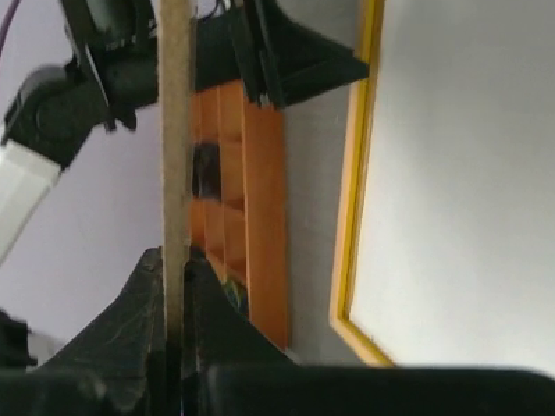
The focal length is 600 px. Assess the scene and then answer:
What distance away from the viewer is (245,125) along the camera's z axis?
0.697 meters

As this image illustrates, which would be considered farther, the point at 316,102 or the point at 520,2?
the point at 316,102

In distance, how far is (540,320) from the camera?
1.310ft

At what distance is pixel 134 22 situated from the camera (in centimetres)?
44.1

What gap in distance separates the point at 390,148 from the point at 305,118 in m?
0.161

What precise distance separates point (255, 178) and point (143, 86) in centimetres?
26.6

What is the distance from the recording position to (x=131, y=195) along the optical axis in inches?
35.72

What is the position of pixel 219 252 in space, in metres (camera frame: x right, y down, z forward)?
(-0.083, 0.061, 0.838)

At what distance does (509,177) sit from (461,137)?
51mm

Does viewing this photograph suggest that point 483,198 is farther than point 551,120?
Yes

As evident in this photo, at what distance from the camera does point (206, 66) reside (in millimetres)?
473

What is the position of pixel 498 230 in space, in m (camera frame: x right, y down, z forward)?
(0.144, 0.014, 0.422)

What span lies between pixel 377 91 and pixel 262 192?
0.229m

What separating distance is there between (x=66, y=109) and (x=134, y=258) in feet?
1.669

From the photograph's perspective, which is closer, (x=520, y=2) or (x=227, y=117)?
(x=520, y=2)

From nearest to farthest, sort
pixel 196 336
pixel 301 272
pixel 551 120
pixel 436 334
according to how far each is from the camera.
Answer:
pixel 196 336 → pixel 551 120 → pixel 436 334 → pixel 301 272

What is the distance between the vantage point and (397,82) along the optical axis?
505mm

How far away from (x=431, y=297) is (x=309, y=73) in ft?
0.661

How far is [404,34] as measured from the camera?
488 millimetres

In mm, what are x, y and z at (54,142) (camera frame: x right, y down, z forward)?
(-175, -51, 453)

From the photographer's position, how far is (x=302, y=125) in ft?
2.197

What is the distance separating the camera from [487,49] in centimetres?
41.2

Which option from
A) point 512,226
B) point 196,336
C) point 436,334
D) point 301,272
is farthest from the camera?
point 301,272
